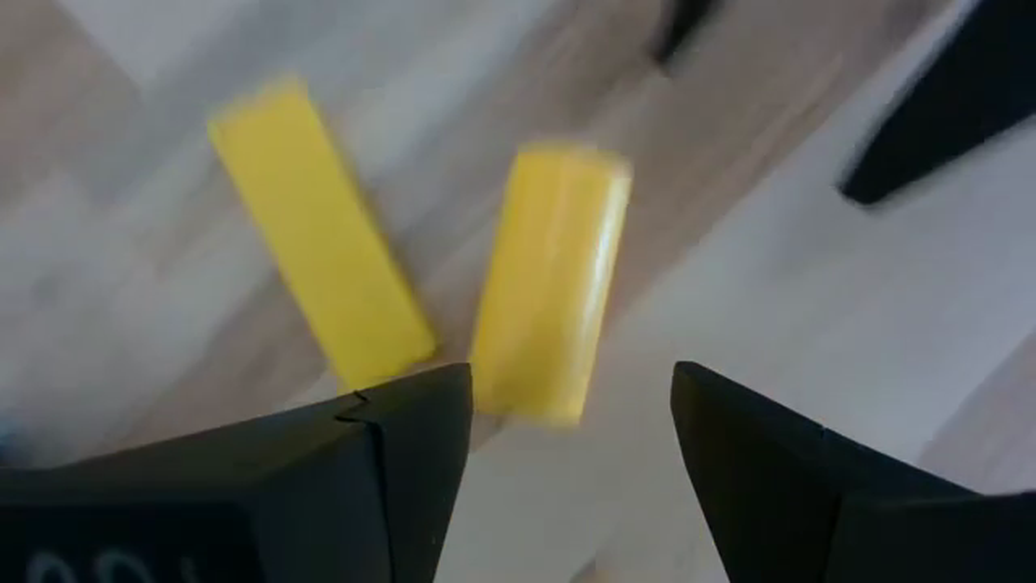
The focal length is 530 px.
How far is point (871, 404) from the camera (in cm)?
15.8
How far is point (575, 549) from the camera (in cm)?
15.1
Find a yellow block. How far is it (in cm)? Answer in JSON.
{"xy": [300, 191], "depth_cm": 13.9}
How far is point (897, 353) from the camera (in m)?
0.159
